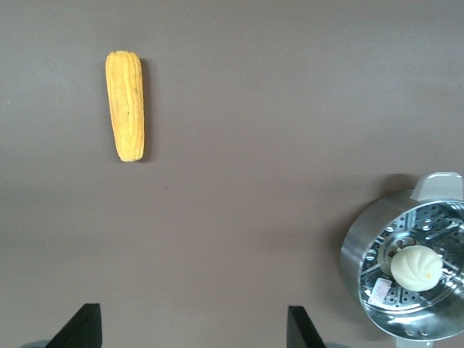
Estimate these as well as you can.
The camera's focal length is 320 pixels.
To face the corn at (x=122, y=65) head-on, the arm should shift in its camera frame up.
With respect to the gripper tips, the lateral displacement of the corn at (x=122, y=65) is twelve centimetres to the left.
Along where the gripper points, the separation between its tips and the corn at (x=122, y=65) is thirty centimetres.
